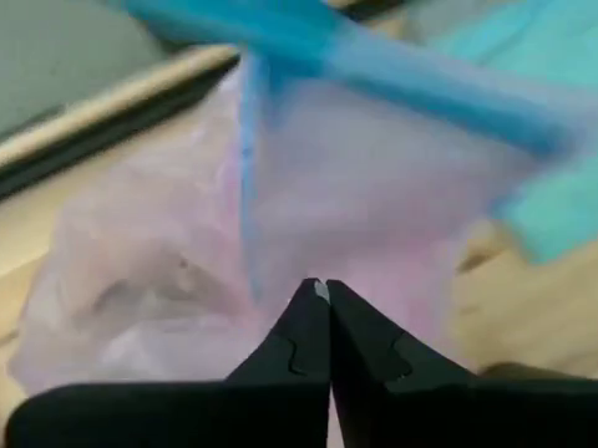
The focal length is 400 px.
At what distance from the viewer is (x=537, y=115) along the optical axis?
34.8 centimetres

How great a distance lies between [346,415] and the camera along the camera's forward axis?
79 mm

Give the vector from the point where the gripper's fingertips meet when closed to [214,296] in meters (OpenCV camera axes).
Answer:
(-0.075, 0.037, 0.207)

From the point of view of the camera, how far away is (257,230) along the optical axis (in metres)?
0.317

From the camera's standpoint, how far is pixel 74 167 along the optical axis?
31.6 cm

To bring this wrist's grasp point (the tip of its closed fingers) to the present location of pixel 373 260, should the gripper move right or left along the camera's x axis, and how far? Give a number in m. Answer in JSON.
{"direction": "right", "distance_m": 0.053}

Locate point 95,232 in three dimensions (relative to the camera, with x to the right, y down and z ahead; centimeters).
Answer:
(-16.0, 0.6, 31.2)

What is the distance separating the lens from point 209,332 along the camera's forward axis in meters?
0.318

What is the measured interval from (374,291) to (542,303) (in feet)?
0.488

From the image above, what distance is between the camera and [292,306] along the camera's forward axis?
0.085 m

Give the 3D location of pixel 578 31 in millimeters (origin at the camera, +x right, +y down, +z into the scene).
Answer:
(244, -168, 355)

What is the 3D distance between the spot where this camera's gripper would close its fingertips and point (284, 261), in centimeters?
21.1

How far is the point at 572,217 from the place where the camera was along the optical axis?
35.1 centimetres

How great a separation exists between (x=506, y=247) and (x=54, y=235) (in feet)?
1.220

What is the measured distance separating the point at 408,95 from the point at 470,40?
0.076 meters

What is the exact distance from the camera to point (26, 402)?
0.111 feet

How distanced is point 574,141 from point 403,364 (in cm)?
37.9

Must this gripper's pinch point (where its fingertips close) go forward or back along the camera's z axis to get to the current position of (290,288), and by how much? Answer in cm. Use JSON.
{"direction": "forward", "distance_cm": 21.1}

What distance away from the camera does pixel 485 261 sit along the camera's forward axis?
0.345m

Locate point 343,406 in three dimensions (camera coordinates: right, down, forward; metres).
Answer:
(0.009, 0.037, 0.081)

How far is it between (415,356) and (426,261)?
0.954 feet
